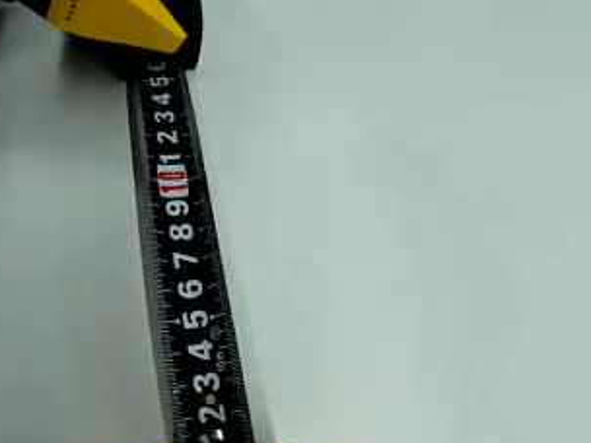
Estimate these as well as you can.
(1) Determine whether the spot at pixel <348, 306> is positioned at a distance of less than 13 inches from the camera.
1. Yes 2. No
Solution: 1
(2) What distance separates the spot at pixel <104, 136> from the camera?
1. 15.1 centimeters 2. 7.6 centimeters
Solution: 1
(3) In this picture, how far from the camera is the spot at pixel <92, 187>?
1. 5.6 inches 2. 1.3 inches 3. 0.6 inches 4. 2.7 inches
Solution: 1
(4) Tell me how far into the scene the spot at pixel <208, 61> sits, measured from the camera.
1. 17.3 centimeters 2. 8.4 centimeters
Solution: 1
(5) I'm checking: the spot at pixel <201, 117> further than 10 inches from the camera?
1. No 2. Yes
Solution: 1
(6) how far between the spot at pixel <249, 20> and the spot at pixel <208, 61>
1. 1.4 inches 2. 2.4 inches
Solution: 1
